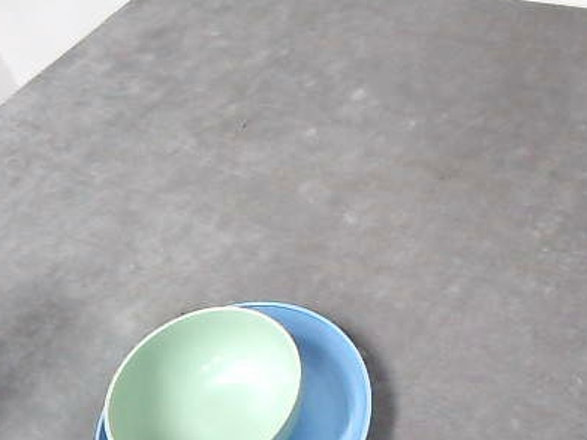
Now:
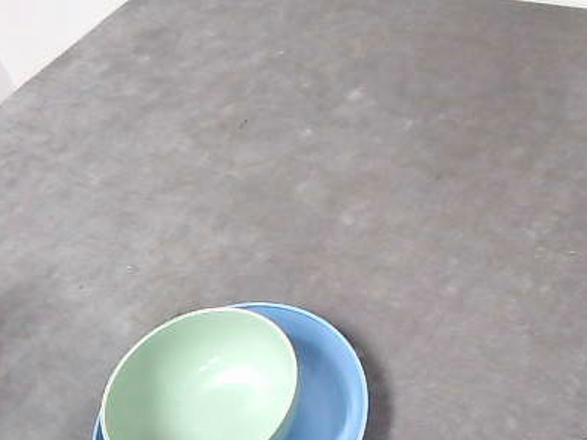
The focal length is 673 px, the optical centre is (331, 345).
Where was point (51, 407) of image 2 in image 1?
[54, 406]
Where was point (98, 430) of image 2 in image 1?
[101, 429]
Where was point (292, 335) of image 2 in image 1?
[296, 335]
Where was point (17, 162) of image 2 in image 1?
[20, 161]
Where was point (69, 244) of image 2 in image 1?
[72, 243]
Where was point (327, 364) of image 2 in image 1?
[330, 364]
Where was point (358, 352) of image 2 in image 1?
[362, 352]
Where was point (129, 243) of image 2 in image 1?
[132, 242]
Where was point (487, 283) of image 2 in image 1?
[490, 283]
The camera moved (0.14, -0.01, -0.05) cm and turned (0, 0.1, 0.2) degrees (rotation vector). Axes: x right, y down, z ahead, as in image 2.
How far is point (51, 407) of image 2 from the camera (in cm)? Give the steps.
In image 1: (54, 406)
Lens distortion: small
With the camera's turn undone = (54, 406) rotated by (0, -0.1, -0.2) degrees = (53, 407)
Disparity in x = 53 - 51 = 2 px, too small to triangulate
Depth by eye ≈ 54.3 cm
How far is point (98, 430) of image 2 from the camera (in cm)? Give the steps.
In image 1: (101, 429)
Lens distortion: small
With the camera's turn undone = (101, 429) rotated by (0, -0.1, -0.2) degrees = (100, 430)
Disparity in x = 100 - 98 = 2 px, too small to triangulate
Depth by eye ≈ 49.2 cm
